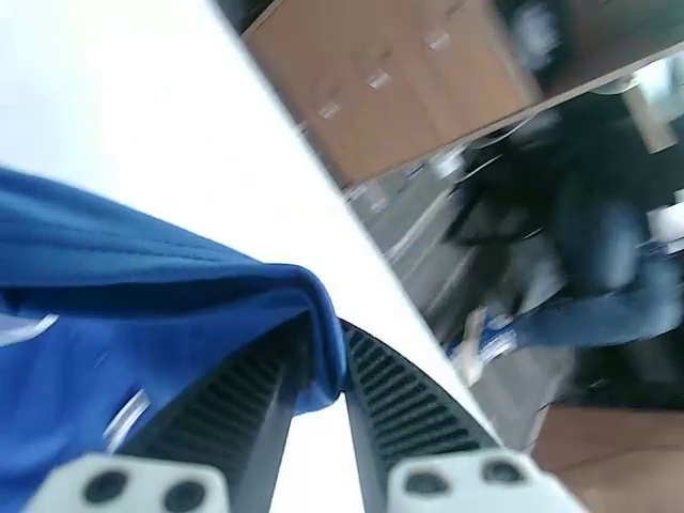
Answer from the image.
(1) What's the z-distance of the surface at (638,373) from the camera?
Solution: 75.0 in
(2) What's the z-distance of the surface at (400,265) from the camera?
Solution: 65.5 in
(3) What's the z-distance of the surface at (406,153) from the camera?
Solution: 54.3 in
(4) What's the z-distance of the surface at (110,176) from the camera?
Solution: 12.1 in
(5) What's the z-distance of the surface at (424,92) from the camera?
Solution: 47.9 in
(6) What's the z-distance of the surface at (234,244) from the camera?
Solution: 13.9 in
